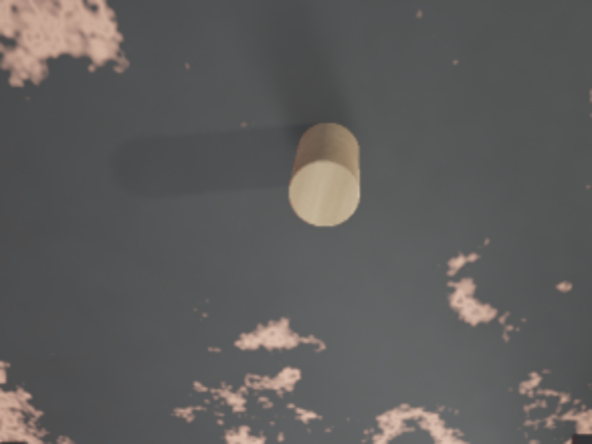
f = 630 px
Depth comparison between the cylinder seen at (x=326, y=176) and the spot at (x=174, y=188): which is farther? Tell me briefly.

That's the spot at (x=174, y=188).

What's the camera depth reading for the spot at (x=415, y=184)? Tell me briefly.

That's 0.257 m.

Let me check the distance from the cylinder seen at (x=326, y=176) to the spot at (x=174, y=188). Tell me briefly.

The distance is about 0.079 m.

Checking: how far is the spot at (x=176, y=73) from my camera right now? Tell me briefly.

Close to 0.247 m.

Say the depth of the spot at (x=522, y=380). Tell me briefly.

About 0.295 m.

